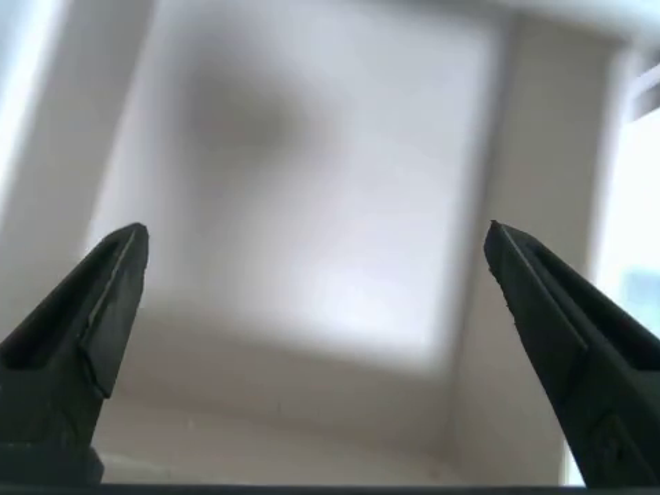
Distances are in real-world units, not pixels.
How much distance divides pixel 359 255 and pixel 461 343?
0.105 metres

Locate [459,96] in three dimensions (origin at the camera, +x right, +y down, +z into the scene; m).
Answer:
(0.099, -0.116, 0.355)

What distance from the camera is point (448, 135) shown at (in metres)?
0.354

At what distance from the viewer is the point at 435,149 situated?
13.90 inches

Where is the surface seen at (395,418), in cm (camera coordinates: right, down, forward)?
(4.9, 13.1, 35.0)

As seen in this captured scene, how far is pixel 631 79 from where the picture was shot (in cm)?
25.9

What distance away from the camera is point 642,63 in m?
0.264

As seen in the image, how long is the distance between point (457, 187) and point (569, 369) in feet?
0.904

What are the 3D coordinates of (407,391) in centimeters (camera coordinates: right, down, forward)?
(5.9, 11.1, 35.3)

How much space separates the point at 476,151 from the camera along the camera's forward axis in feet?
1.173

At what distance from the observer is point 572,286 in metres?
0.101

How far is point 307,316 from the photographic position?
1.116 ft

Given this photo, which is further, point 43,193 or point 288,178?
point 288,178

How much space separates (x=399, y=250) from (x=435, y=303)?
0.161ft

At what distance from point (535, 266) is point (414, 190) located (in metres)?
0.246

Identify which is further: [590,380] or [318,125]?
[318,125]

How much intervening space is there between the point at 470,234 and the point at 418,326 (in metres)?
0.081

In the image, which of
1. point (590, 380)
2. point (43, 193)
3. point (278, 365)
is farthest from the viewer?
point (278, 365)

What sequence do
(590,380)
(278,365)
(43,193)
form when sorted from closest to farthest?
1. (590,380)
2. (43,193)
3. (278,365)

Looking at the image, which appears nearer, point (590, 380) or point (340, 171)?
point (590, 380)

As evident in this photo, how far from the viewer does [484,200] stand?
0.357 metres

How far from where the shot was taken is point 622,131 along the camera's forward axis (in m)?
0.252

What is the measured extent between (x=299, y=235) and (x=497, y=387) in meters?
0.169
